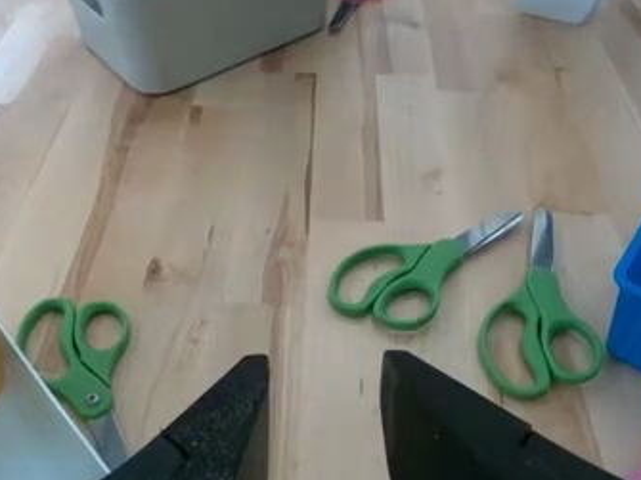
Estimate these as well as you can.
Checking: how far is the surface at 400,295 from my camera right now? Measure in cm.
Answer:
32.9
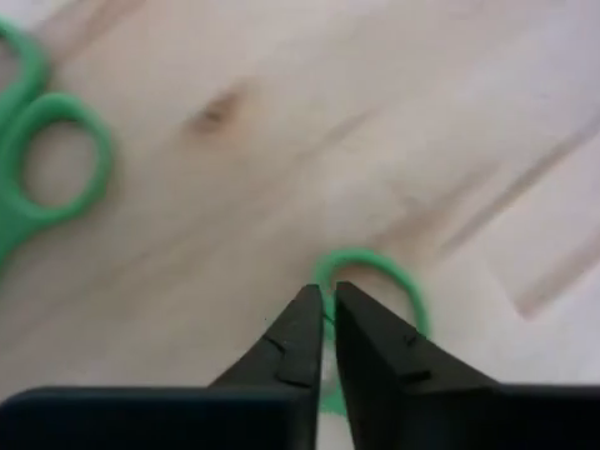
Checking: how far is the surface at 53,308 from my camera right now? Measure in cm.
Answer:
12.4
